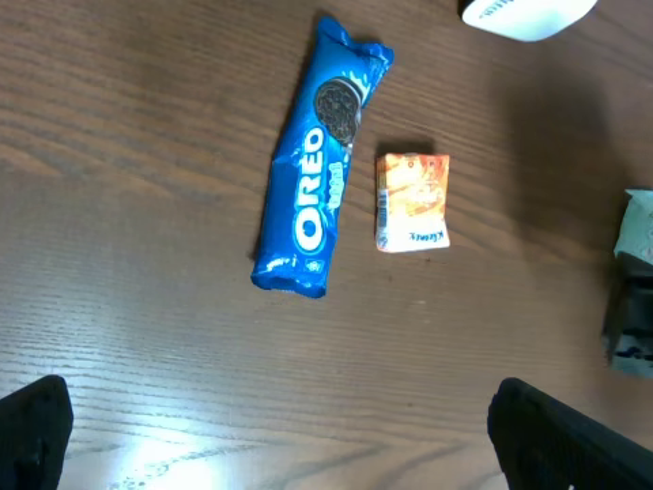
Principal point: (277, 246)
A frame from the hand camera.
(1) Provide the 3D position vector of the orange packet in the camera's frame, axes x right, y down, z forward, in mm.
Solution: [100, -53, 330]
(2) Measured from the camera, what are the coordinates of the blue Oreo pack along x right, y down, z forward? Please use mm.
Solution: [49, -125, 308]
